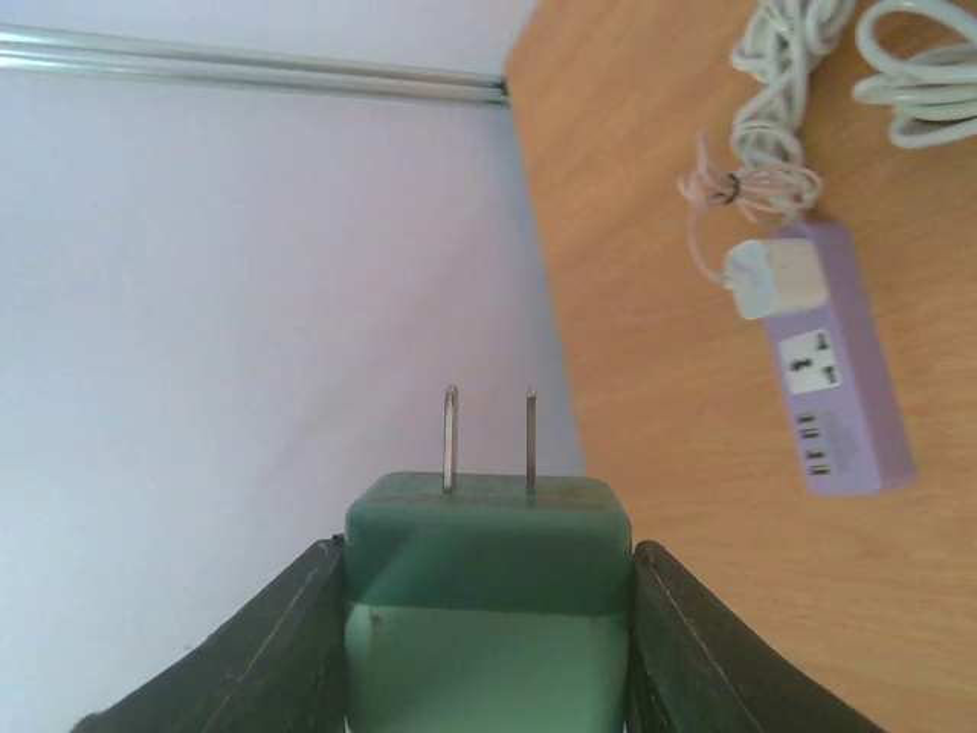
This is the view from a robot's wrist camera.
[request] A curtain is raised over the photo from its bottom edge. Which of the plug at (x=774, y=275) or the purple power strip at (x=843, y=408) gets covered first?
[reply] the purple power strip
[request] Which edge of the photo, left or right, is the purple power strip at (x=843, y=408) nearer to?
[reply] right
